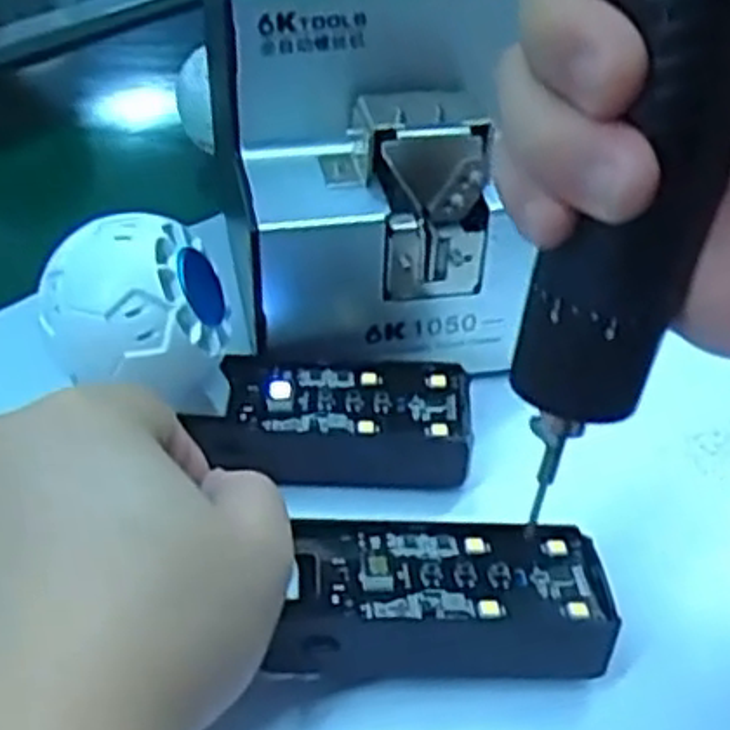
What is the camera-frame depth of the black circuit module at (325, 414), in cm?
37.0
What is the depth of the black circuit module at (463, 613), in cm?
30.3
